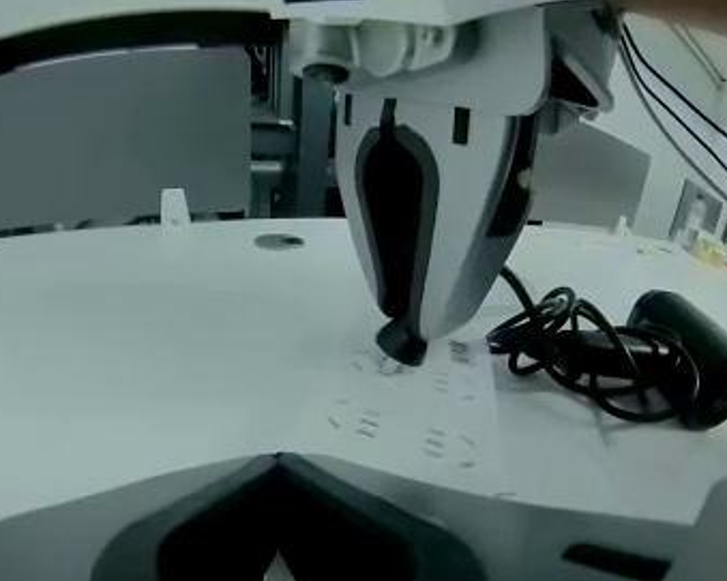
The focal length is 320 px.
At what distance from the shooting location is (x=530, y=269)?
47.7cm

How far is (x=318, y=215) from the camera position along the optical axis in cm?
85.2

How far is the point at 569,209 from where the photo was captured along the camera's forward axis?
0.762 meters

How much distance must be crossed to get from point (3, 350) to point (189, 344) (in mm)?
148

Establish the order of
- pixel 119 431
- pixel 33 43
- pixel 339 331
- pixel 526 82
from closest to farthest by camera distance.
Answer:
pixel 526 82 → pixel 119 431 → pixel 339 331 → pixel 33 43

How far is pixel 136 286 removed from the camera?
0.837 ft

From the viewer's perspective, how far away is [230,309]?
9.86 inches

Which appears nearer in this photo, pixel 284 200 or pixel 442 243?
pixel 442 243

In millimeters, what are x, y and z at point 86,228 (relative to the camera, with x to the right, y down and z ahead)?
(-423, -106, 382)

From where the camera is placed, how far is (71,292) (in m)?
0.224

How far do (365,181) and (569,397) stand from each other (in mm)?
210

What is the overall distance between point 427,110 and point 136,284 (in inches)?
11.33

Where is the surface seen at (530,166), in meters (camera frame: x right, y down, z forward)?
(0.063, -0.045, 0.117)

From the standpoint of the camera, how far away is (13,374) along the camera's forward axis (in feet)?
0.411

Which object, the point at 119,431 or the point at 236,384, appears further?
the point at 236,384

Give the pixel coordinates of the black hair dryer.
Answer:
(700,359)

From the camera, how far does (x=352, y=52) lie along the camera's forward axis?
3.87 inches

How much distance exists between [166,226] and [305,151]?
0.456m
